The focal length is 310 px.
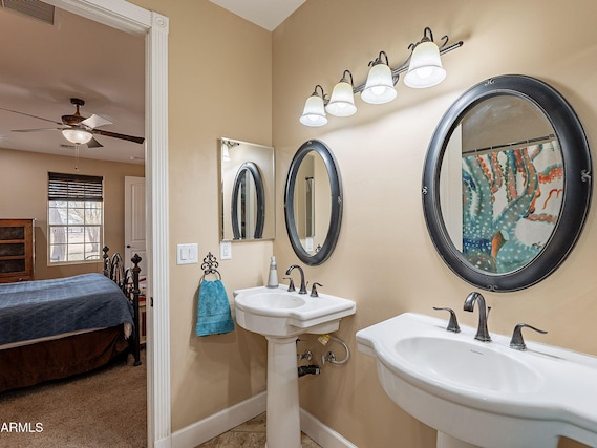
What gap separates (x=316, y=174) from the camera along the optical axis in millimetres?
1913

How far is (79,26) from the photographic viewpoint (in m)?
1.99

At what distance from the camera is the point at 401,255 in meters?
1.44

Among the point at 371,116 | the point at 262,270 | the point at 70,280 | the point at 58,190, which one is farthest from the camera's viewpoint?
the point at 58,190

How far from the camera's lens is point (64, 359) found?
2.72 meters

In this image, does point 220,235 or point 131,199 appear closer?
point 220,235

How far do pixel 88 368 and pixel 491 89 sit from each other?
3561mm

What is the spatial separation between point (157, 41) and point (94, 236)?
16.2ft

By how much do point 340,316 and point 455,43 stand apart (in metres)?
1.31

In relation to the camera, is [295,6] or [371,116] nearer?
[371,116]

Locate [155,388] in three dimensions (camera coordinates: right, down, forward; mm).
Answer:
(-778, 900, 1725)

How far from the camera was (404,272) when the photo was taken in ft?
4.68

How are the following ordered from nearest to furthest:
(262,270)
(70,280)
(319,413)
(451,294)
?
1. (451,294)
2. (319,413)
3. (262,270)
4. (70,280)

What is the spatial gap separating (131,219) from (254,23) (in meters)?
4.72

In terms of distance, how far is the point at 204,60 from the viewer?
1.93 meters

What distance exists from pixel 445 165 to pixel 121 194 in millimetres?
5969

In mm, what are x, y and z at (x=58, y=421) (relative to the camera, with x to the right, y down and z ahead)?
(-1662, 1367, 2198)

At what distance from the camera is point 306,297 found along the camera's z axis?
183 cm

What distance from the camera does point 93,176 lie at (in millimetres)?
5582

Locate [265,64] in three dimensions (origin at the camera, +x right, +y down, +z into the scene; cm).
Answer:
(-23, -114, 224)

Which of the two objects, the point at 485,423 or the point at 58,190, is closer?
the point at 485,423

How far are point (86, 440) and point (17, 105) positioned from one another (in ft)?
10.7

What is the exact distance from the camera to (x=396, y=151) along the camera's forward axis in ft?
4.80
